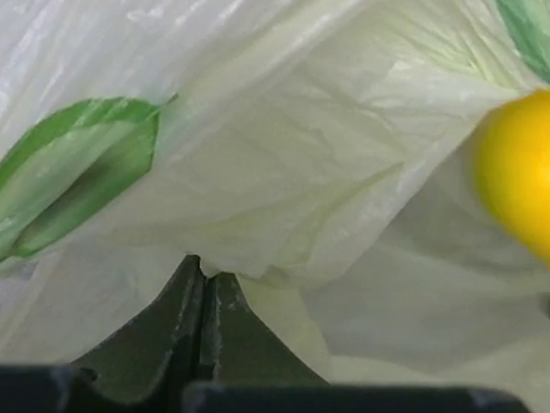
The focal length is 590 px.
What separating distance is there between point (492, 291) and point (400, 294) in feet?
0.14

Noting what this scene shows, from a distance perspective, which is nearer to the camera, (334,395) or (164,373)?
(334,395)

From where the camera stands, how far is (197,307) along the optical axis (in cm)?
10.9

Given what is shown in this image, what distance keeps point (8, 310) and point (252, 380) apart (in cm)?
19.1

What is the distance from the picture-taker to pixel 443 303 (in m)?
0.24

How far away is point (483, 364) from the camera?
0.832 feet

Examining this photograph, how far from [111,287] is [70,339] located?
0.086 ft

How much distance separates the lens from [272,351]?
8.8 cm

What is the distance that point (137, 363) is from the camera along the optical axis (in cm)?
8.1

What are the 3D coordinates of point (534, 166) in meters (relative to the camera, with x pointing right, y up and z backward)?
(0.058, 0.009, -0.135)

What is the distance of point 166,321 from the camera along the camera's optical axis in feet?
0.33

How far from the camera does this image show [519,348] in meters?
0.26

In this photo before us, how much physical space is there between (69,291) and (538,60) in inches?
6.24

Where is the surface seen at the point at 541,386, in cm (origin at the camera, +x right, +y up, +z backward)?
(11.7, -7.9, -26.4)

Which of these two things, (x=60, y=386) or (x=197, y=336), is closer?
(x=60, y=386)

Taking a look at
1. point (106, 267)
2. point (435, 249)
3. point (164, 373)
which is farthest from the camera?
point (435, 249)

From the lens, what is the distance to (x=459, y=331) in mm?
250
